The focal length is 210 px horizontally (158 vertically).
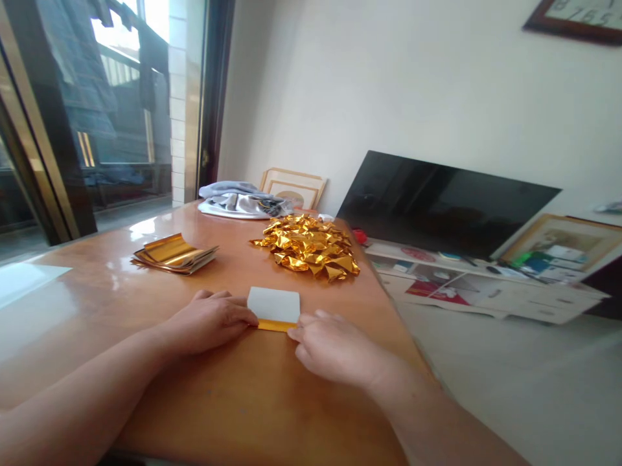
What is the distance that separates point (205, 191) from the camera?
984mm

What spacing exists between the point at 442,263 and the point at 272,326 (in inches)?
65.05

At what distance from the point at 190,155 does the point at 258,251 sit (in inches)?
45.02

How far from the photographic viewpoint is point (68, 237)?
0.622 meters

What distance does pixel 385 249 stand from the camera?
5.338 feet

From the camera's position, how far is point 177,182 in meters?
1.409

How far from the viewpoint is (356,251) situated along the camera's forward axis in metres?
0.794

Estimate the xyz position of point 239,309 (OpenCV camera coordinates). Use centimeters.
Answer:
(-10.8, 15.3, 29.5)

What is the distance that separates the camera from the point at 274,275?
1.725ft

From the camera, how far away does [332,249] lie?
25.33 inches

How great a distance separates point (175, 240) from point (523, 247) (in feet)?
8.283

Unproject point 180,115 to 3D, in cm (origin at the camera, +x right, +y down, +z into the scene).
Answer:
(-76.3, -91.2, 116.0)

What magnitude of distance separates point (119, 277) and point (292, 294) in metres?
0.362

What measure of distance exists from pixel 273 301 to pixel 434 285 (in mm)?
1910

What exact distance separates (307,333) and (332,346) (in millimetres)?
42

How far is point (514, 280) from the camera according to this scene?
1.753 metres

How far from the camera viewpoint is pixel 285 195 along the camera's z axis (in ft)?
5.371

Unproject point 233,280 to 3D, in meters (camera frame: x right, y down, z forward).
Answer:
(-0.180, 0.148, 0.456)
